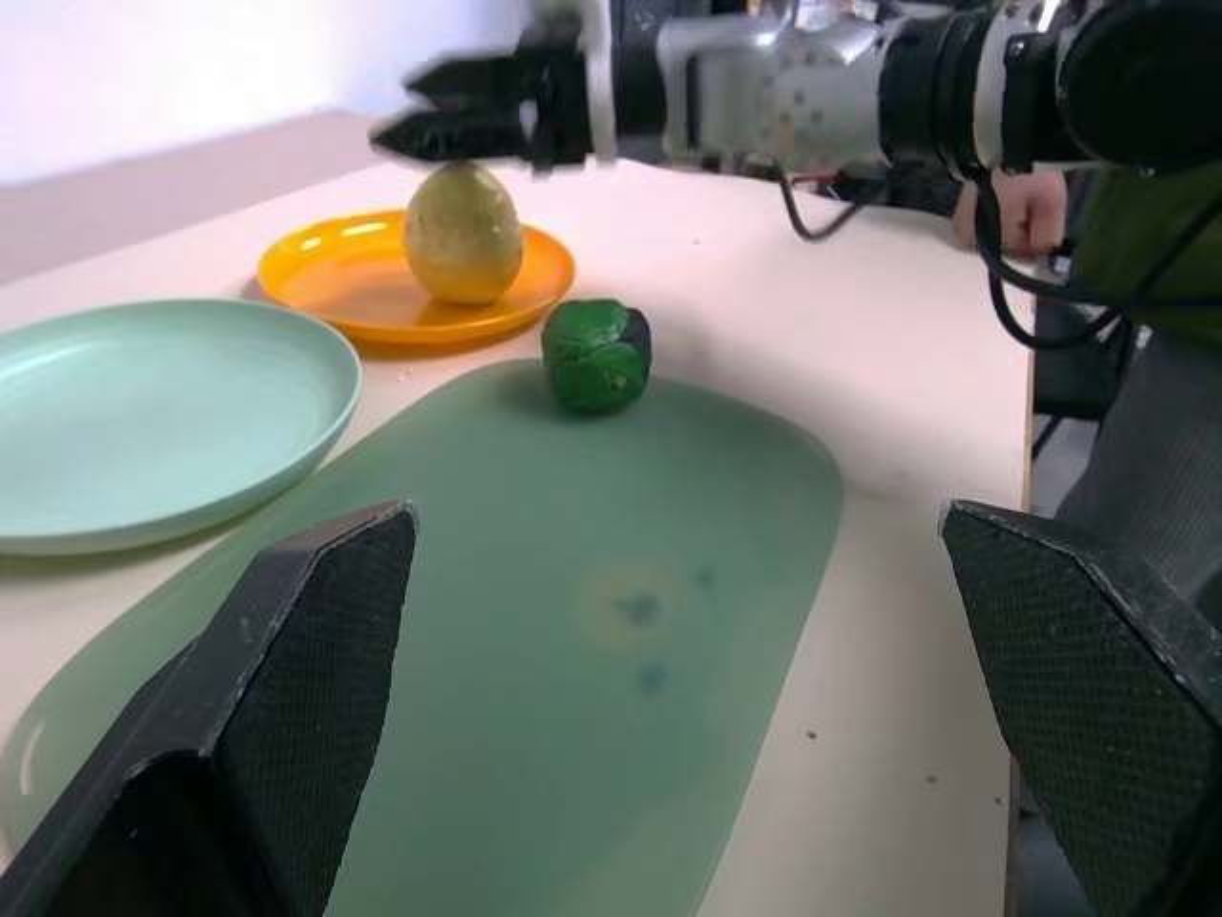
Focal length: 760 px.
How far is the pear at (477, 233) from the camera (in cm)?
43.3
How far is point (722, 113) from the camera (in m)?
0.33
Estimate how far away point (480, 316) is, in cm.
45.2
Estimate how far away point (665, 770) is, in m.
0.22
